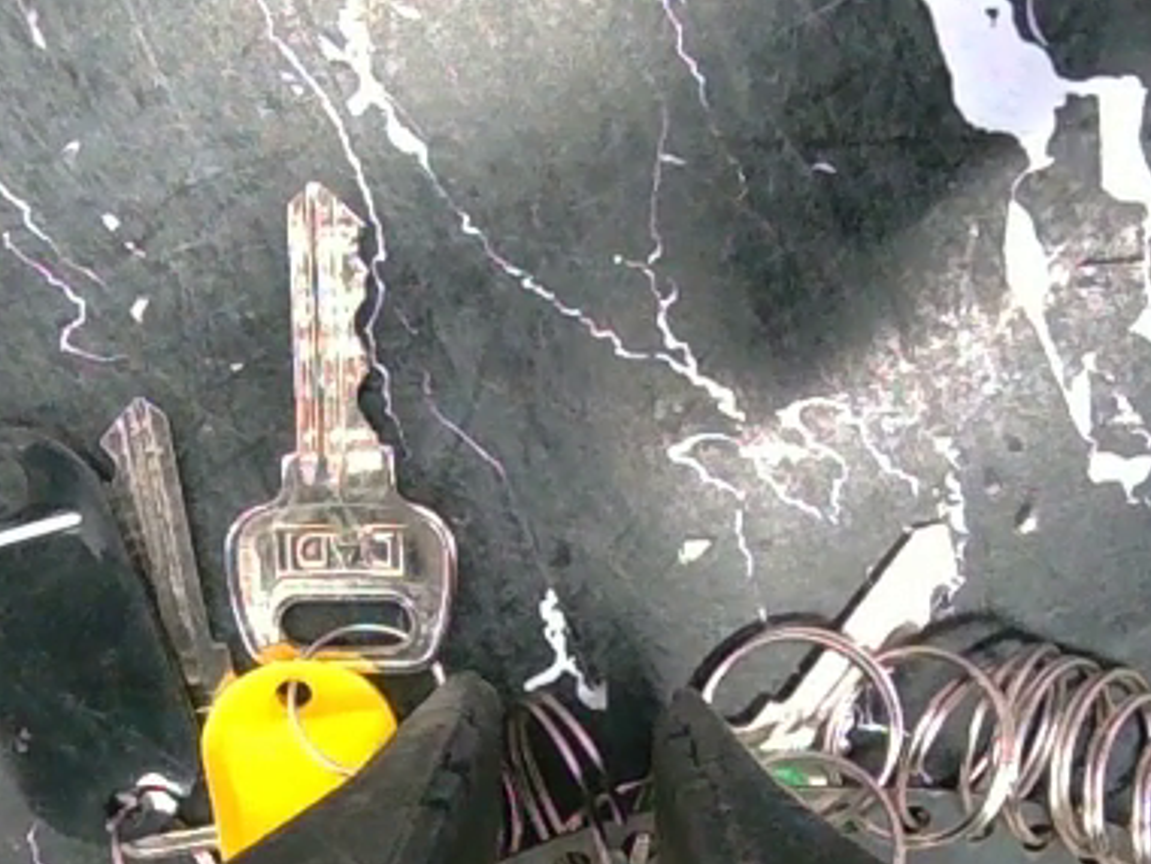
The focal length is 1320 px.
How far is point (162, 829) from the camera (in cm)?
15.4
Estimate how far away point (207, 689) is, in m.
0.149
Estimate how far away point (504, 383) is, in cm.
14.3
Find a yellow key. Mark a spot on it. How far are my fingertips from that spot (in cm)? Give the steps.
Where the fingertips would meet: pixel (570, 711), depth ≈ 14.9 cm
Yellow key: pixel (298, 726), depth ≈ 14.6 cm
Ahead = object depth - fingertip depth = 14.6 - 14.9 = -0.3 cm
Right of the fingertips ≈ -3.0 cm
Down from the fingertips ≈ 0.1 cm
Distance = √(ahead² + right² + down²) = √((-0.3)² + (-3.0)² + 0.1²) = 3.0 cm
